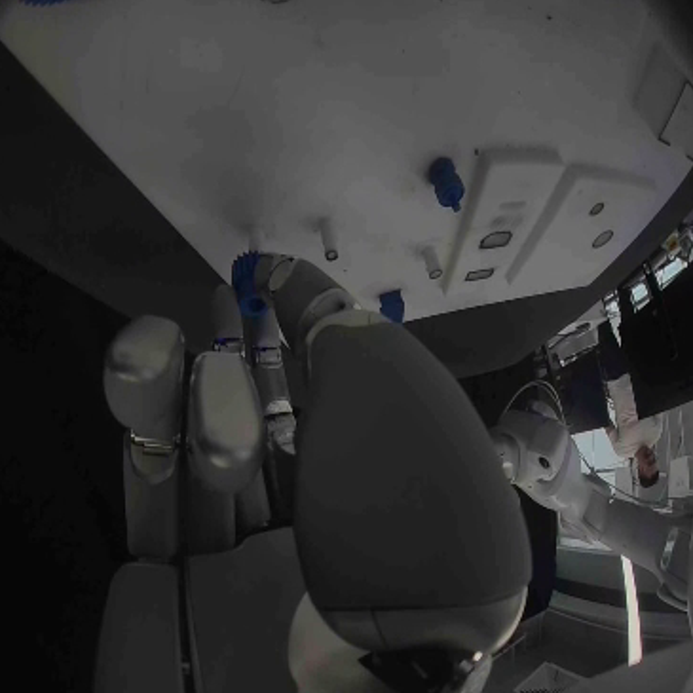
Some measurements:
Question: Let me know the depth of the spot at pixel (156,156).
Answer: approximately 7.5 centimetres

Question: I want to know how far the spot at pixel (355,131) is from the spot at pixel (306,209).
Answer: approximately 4.2 centimetres

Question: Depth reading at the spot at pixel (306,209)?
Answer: approximately 12.3 centimetres

